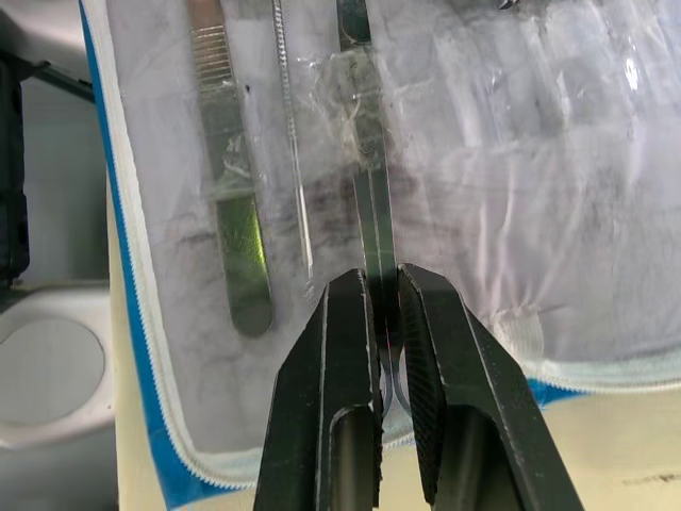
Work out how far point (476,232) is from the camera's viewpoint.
~112 mm
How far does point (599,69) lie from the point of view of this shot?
~117 mm
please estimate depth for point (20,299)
~247 mm
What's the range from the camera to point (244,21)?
~112 mm
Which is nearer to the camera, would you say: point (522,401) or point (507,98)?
point (522,401)
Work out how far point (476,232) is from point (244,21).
~85 mm
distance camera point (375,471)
~61 mm
